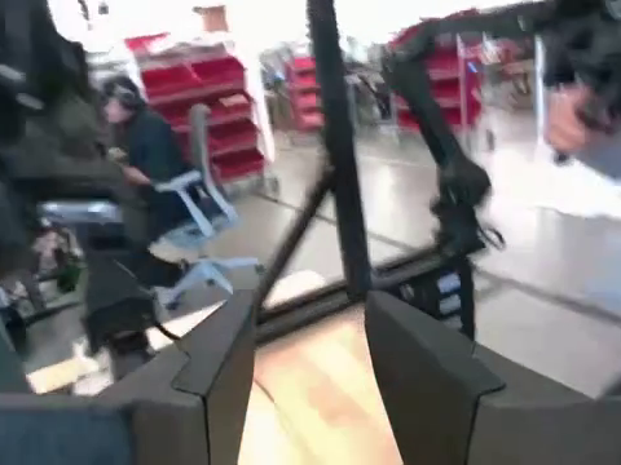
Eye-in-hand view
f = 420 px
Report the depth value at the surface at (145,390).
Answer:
about 2.2 inches
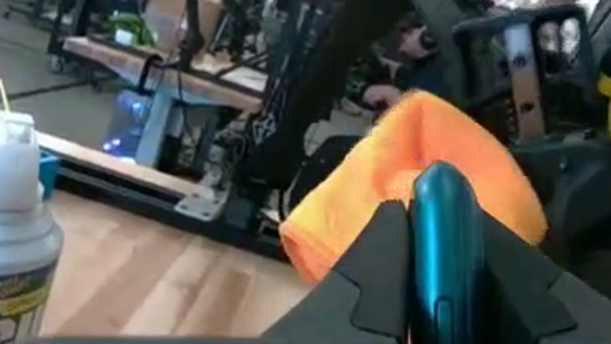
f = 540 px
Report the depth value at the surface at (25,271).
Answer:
about 11.0 inches
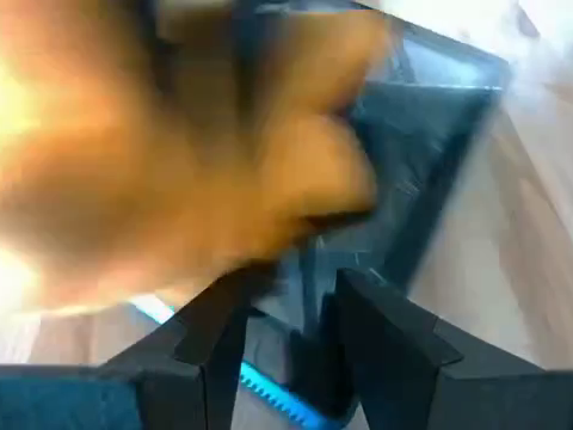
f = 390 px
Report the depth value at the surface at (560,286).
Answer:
about 5.0 inches
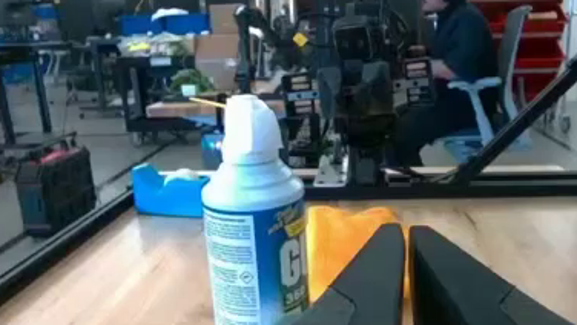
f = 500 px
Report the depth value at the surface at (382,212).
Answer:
about 25.5 inches
